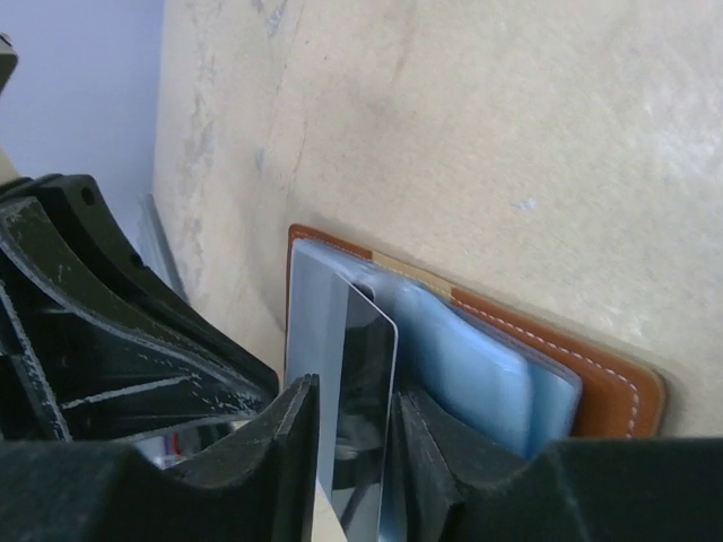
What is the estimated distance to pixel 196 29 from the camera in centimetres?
38.9

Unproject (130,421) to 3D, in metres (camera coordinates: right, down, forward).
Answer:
(-0.093, 0.061, 0.196)

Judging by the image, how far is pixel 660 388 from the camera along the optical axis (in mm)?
92

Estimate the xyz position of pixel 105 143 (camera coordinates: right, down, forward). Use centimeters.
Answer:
(-30.4, -15.1, 58.1)

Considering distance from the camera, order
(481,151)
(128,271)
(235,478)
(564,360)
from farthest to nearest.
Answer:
1. (128,271)
2. (481,151)
3. (564,360)
4. (235,478)

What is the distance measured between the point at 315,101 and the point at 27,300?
136 millimetres

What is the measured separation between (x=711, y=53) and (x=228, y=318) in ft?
1.005

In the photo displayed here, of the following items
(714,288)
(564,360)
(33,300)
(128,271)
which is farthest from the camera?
(128,271)

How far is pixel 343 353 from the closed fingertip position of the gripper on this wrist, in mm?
15

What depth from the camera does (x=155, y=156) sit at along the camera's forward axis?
57.4 cm

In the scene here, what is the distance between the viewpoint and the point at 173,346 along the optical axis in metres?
0.186

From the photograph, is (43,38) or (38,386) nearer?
(38,386)

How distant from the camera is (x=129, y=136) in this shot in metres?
0.584

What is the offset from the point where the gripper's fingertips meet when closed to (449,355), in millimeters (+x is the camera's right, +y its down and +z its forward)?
(25, -6, -20)

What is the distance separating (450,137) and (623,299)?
0.067m

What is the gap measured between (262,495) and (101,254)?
6.21 inches

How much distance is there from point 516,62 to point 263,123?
17.6 centimetres

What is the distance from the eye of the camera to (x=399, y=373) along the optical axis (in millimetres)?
147

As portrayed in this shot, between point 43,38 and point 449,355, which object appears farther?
point 43,38

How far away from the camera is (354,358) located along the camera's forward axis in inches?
6.13

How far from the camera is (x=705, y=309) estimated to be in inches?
3.39

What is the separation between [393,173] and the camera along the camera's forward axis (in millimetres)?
166

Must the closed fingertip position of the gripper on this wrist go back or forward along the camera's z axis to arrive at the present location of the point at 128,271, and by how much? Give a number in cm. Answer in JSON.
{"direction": "forward", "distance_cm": 4.7}

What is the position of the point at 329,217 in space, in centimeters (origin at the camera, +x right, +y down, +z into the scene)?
(-1.4, -2.3, 20.7)

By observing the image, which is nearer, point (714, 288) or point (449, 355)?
point (714, 288)

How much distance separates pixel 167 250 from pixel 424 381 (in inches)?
17.65

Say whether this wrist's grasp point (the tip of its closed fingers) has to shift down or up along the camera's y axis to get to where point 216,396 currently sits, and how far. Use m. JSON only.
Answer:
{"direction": "down", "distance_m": 0.022}
